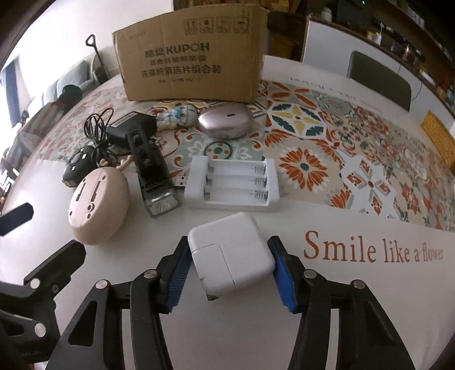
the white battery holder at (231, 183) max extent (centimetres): 7.4
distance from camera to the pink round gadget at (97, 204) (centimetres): 10.1
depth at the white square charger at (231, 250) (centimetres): 9.5
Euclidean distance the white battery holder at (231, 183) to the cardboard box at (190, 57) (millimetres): 191
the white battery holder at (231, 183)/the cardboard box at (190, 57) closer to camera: white battery holder
